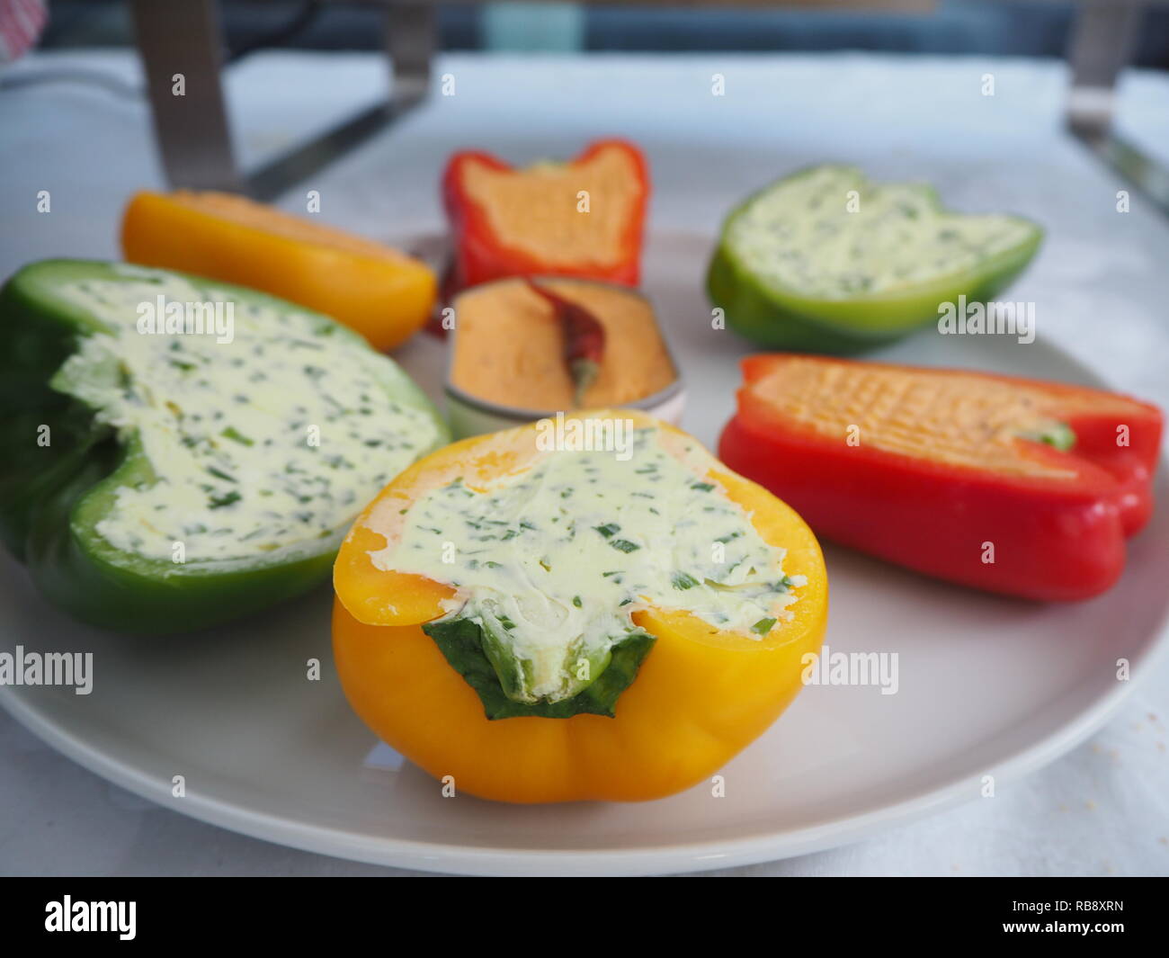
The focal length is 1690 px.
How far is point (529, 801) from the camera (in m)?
0.299
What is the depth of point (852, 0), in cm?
59.4
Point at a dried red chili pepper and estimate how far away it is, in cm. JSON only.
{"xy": [577, 339], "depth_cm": 42.2}
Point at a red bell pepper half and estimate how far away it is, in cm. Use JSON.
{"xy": [954, 470], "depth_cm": 35.4}
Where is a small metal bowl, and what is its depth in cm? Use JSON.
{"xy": [513, 416], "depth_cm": 38.8}
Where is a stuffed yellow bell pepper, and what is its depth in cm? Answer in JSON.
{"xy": [575, 611], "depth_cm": 29.6}
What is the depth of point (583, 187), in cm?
51.6
